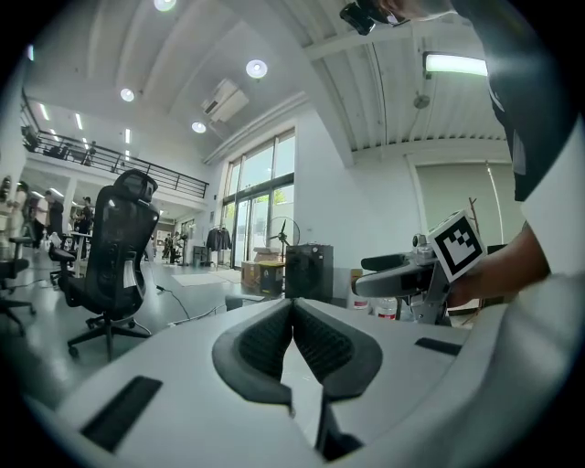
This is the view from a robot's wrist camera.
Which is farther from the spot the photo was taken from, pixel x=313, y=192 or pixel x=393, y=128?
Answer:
pixel x=313, y=192
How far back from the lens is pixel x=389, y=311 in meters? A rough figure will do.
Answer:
1.3
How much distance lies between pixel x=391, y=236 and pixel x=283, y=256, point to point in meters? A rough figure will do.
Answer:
2.2
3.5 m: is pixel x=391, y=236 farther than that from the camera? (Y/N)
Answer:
N.
